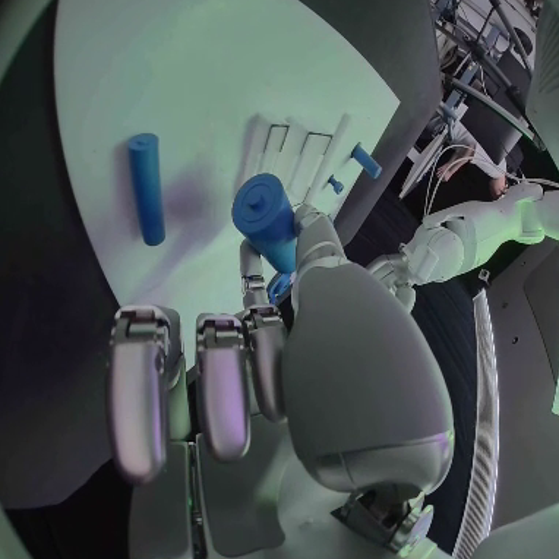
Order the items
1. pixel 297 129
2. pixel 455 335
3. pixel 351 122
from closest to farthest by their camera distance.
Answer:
pixel 297 129
pixel 351 122
pixel 455 335

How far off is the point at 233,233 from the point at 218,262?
0.03m

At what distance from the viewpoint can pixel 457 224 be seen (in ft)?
0.85

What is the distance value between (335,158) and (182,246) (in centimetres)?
20.0

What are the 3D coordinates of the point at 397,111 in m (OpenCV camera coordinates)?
(0.206, -0.248, 0.269)

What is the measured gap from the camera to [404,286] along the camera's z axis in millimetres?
315

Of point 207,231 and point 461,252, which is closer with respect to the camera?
point 207,231

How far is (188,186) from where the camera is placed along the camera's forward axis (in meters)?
0.12

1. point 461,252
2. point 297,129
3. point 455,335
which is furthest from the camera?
point 455,335

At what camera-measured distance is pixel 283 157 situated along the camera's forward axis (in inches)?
5.82

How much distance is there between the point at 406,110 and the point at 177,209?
425mm

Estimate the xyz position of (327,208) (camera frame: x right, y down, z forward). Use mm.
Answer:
(80, -98, 324)

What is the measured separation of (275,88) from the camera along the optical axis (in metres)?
0.11

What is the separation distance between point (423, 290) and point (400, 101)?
1.45 m

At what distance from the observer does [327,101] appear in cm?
15.3

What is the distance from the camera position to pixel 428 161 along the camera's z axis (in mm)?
1179

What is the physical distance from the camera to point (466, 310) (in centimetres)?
147.6

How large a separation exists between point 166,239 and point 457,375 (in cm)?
185.3

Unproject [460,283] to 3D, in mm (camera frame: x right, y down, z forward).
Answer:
(2023, 4, 1636)

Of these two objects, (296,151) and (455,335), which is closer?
(296,151)

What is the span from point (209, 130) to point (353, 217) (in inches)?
21.81

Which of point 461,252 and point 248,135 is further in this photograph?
point 461,252

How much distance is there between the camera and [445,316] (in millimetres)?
1293
